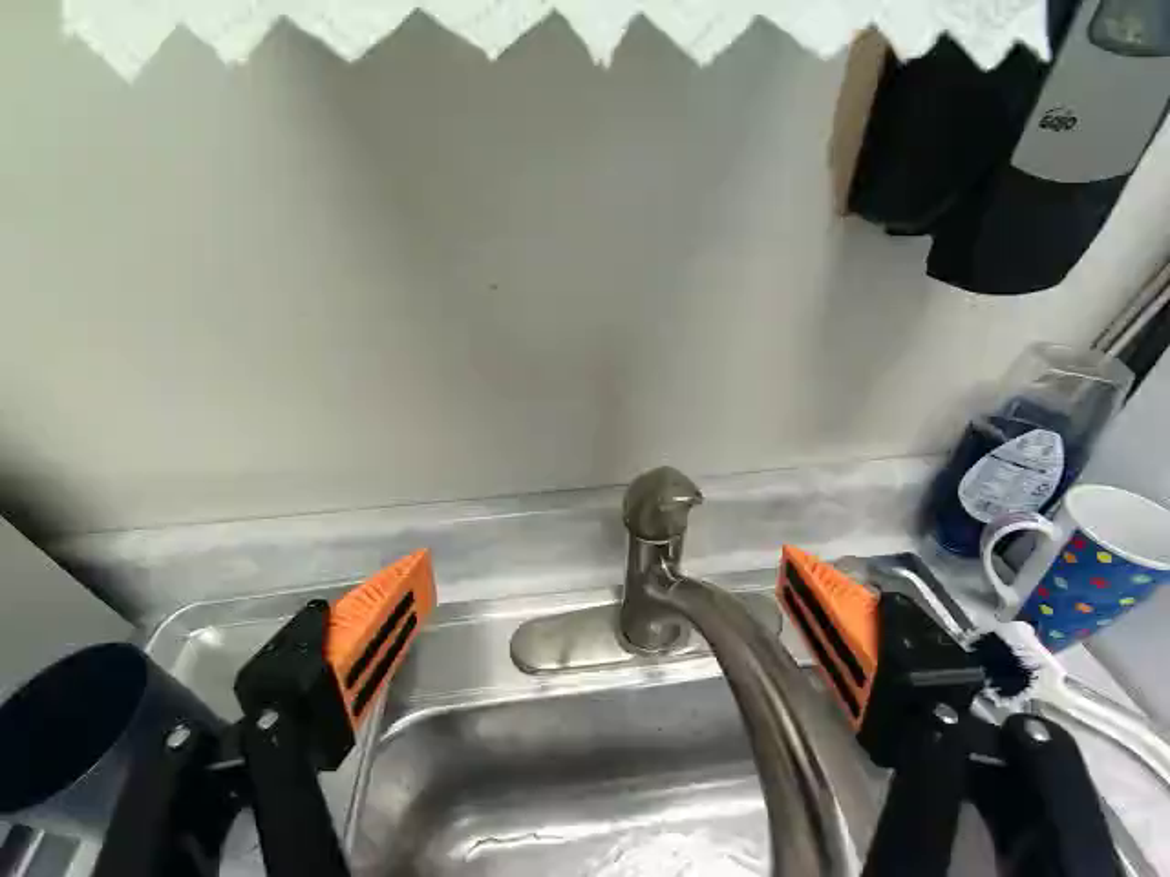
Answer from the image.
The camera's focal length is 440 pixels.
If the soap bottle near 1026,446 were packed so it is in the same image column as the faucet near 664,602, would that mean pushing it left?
Yes
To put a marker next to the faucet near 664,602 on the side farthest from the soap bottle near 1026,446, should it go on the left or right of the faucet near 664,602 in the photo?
Left
